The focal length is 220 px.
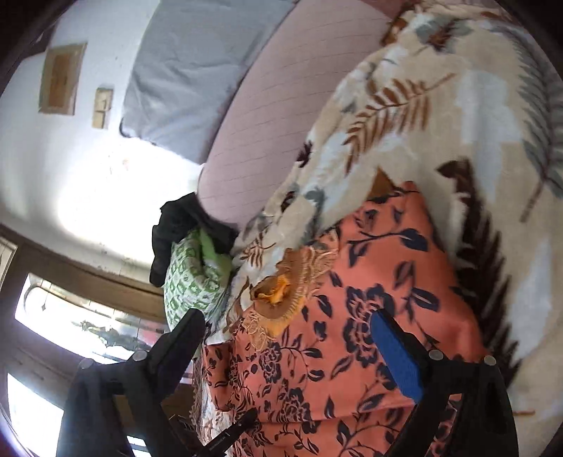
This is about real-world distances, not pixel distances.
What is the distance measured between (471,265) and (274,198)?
0.41m

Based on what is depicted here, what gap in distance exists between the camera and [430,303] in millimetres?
123

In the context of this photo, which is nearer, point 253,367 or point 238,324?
point 253,367

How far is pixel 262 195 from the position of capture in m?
0.48

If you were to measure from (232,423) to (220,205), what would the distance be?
529 mm

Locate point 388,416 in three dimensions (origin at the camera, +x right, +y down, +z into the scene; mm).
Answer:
(85, 139, 123)

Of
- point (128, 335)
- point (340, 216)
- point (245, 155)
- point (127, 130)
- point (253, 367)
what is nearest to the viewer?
point (340, 216)

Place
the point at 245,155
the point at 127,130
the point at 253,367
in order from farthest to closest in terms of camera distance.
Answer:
the point at 127,130 → the point at 245,155 → the point at 253,367

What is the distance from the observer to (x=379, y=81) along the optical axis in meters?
0.23

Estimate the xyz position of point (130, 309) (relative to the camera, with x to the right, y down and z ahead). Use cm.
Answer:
(-97.4, 38.5, 106.9)

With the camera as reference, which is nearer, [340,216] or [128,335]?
[340,216]

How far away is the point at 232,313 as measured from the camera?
522 millimetres

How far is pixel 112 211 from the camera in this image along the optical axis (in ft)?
2.77

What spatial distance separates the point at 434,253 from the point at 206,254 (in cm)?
58.0

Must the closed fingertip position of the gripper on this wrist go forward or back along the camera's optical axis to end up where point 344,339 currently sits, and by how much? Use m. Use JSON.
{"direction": "forward", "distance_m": 0.066}

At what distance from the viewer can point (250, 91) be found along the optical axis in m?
0.36

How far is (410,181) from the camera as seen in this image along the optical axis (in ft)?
0.56

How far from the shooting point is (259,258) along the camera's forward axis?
0.48 meters

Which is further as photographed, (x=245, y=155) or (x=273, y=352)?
(x=245, y=155)

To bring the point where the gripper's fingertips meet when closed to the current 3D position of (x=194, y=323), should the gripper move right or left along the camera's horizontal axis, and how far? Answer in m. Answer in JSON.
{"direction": "left", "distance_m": 0.045}

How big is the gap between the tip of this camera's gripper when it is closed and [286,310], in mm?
199

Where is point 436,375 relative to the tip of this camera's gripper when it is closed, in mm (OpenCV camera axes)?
(52, 9, -76)

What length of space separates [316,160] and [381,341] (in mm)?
325

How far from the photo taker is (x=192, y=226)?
654mm

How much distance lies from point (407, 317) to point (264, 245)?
36.2 centimetres

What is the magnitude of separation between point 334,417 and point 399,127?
1.039 ft

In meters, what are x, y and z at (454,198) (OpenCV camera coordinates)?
(0.137, -0.041, 0.133)
